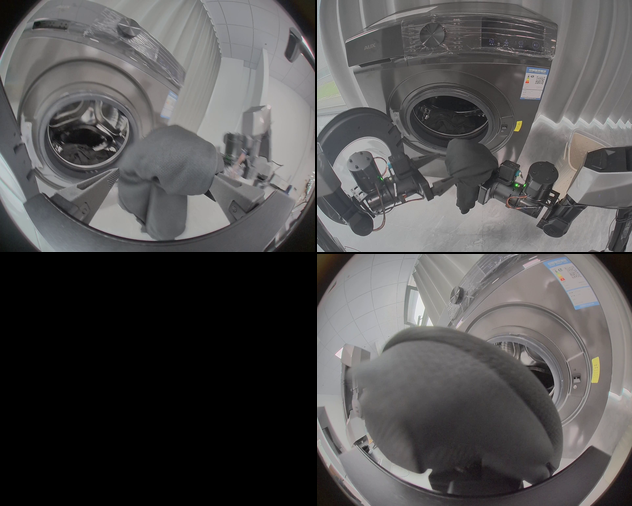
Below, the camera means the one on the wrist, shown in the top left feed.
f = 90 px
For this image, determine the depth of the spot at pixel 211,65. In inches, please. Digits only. 54.2
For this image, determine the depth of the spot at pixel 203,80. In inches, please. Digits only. 54.2
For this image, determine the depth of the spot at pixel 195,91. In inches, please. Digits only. 52.6
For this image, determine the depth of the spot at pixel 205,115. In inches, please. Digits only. 84.9
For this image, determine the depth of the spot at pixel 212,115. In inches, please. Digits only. 80.1
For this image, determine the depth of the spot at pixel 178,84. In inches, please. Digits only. 12.8
